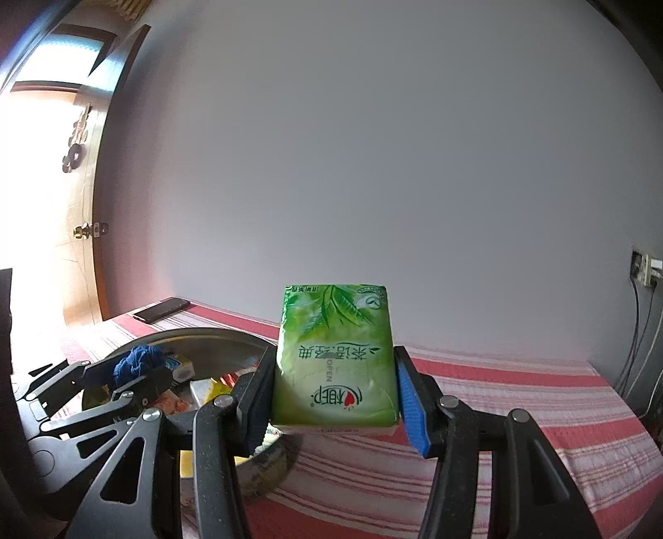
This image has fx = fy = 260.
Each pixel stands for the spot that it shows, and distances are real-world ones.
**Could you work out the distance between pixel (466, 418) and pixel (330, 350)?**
Around 63 millimeters

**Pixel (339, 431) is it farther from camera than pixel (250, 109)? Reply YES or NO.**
NO

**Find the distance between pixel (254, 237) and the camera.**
Around 521 millimeters

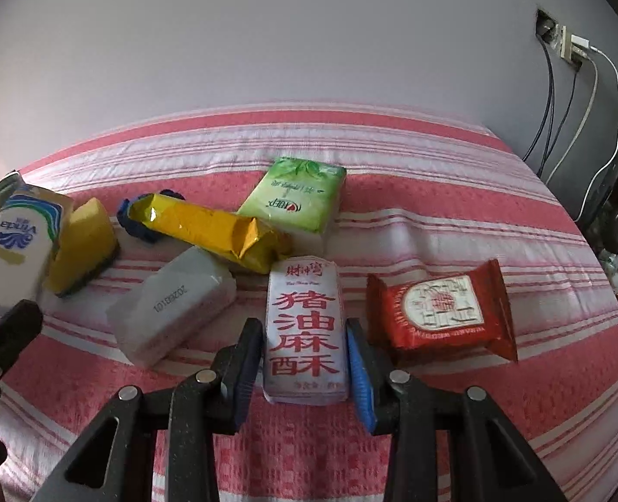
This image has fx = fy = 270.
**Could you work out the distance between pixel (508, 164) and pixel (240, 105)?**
Around 390 millimeters

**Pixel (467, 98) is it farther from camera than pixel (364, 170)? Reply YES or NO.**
YES

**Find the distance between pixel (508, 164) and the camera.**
Around 271 millimeters

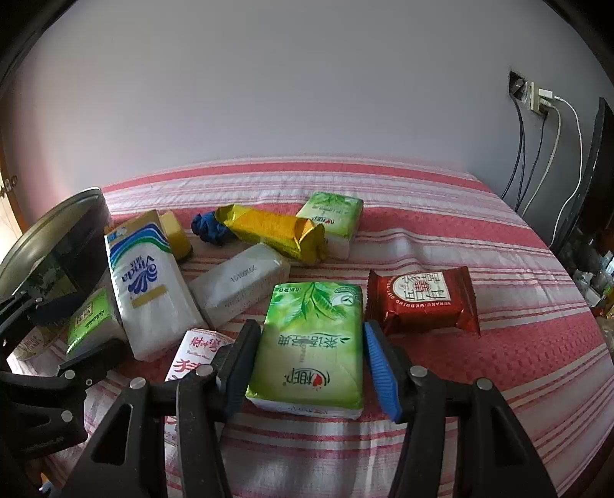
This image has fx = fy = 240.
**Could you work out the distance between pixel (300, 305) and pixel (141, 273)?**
Around 105 millimeters

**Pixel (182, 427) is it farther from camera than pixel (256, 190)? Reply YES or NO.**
NO

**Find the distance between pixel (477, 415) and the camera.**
Around 46 millimeters

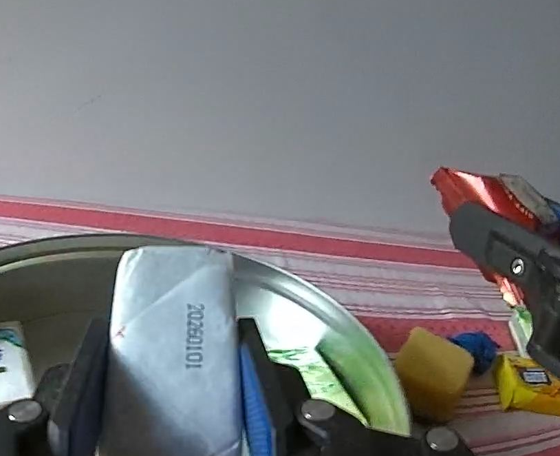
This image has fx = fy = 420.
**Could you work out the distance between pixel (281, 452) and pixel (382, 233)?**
Around 500 millimeters

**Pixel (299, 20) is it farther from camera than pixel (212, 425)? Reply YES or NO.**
YES

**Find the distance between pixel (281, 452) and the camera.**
Around 71 millimeters

